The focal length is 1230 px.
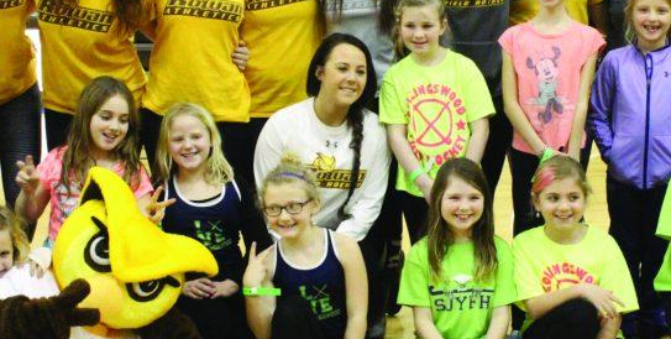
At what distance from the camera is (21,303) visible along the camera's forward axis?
3.33 meters

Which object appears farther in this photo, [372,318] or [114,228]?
[372,318]

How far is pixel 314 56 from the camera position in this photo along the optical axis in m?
4.15

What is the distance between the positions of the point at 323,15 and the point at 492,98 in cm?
67

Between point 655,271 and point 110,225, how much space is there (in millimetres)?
1838

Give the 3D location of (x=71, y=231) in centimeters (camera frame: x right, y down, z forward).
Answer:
(-77, 18, 365)

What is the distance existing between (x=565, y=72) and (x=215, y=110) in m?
1.20

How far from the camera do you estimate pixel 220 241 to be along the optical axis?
3.98 metres

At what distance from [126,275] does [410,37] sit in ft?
3.95

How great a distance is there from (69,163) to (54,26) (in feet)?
1.81

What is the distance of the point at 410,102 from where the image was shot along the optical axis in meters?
4.07

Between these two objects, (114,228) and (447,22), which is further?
(447,22)

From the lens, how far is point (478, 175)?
3.72 meters

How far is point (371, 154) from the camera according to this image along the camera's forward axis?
13.5 feet

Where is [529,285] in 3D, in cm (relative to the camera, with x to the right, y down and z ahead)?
(60, 36, 377)

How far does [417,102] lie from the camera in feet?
13.4

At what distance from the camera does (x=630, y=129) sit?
4.10 meters

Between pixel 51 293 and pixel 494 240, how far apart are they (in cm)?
133

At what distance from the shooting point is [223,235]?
13.0ft

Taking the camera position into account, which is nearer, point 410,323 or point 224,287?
point 224,287

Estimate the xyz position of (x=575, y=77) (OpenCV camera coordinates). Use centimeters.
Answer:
(82, -31, 415)
